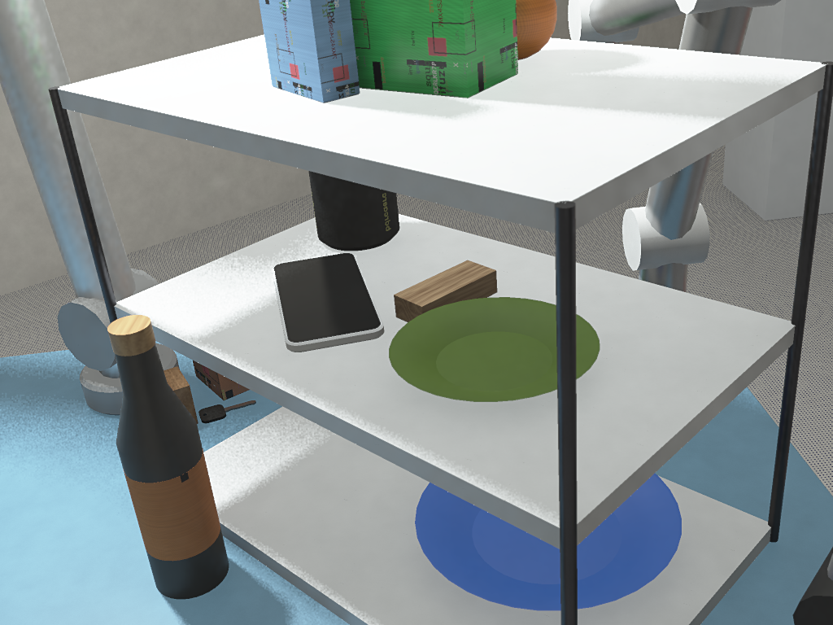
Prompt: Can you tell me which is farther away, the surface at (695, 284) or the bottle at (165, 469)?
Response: the surface at (695, 284)

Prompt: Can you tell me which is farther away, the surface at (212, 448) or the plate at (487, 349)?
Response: the surface at (212, 448)

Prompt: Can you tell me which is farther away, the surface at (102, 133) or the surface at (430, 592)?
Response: the surface at (102, 133)

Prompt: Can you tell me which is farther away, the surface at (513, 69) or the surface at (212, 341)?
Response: the surface at (212, 341)

